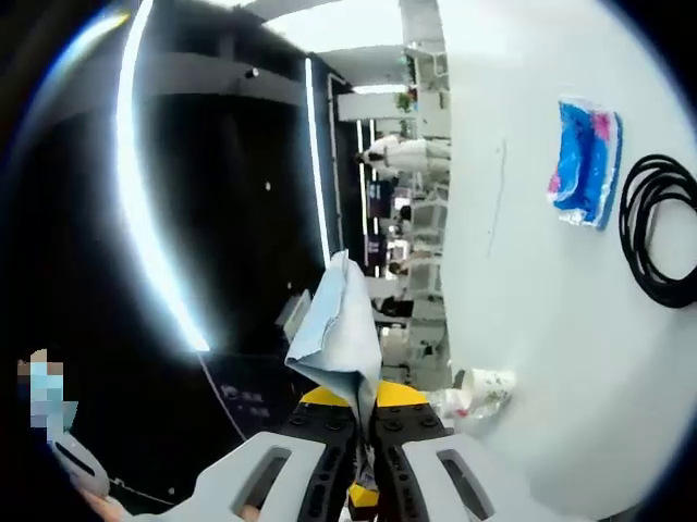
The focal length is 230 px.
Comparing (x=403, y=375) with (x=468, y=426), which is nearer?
(x=468, y=426)

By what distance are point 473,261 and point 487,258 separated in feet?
0.397

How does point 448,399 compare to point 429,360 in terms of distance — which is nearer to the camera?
point 448,399

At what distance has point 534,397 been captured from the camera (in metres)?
0.224

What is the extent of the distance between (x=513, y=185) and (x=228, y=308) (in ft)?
8.518

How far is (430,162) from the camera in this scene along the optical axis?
2479 mm

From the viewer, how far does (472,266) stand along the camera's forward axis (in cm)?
64.9

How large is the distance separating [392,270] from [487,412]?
9.494ft

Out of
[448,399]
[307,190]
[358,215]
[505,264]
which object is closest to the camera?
[448,399]

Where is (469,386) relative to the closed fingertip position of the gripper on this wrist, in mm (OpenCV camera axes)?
(185, 153, 215)

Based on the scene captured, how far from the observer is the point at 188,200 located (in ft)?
5.362

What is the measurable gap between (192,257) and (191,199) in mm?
547

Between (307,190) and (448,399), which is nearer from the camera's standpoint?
(448,399)

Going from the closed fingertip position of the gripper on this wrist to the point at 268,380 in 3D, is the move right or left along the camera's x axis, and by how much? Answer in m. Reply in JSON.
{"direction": "left", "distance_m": 0.298}

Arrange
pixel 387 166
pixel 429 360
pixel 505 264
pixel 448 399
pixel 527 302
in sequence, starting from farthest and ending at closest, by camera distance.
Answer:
pixel 429 360, pixel 387 166, pixel 505 264, pixel 448 399, pixel 527 302

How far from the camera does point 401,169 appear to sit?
2.598 metres

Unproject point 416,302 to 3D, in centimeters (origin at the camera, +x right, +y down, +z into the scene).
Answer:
(89.8, 51.1, 358.6)

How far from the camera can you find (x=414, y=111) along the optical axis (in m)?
2.852

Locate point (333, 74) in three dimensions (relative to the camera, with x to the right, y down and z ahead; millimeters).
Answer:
(-673, -4993, 4231)

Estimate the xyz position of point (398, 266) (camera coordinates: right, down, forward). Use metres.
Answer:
(0.522, -0.055, 3.165)

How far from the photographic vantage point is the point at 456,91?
635 mm

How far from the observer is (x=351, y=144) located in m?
5.474

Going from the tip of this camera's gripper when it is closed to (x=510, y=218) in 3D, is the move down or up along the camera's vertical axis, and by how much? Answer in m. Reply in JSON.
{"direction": "up", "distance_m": 0.160}

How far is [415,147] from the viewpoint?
94.19 inches

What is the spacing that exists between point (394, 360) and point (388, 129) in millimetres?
5550

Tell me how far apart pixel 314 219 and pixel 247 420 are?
11.794 ft

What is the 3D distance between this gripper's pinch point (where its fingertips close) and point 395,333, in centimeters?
492.9
